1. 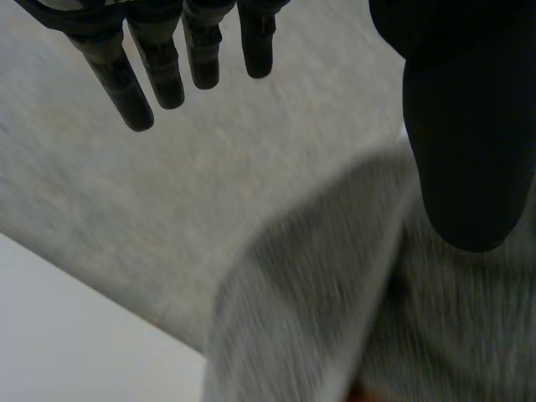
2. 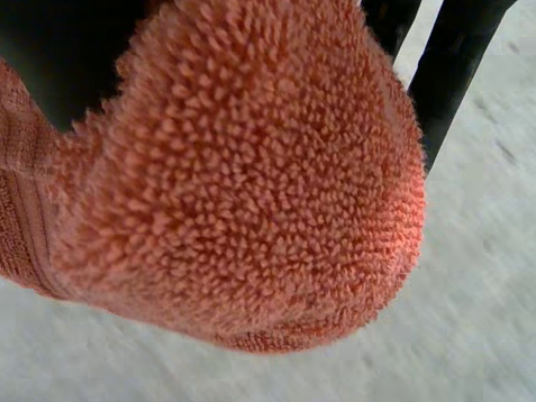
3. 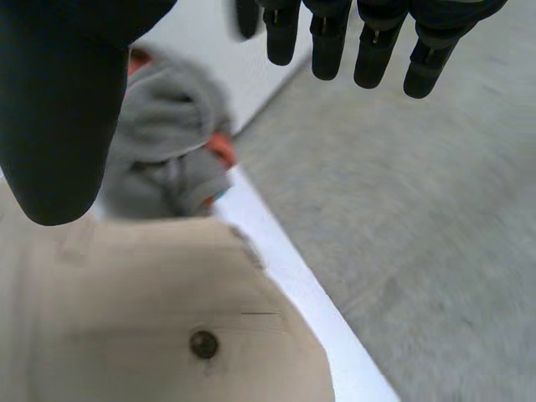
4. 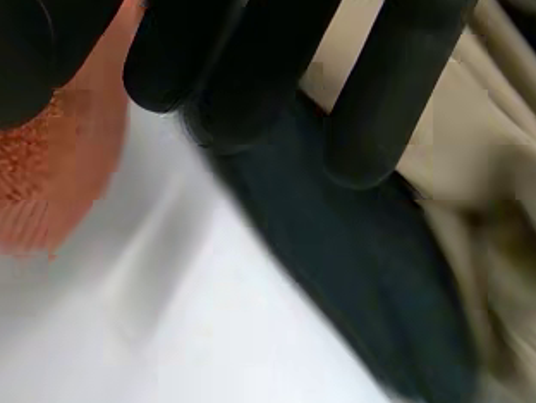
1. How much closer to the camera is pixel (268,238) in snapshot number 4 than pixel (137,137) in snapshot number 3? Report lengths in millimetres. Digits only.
194
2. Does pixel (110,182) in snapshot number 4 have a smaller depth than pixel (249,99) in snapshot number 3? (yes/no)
Yes
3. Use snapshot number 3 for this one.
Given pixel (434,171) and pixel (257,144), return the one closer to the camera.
pixel (434,171)
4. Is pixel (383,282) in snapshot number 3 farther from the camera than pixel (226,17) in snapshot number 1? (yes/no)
Yes
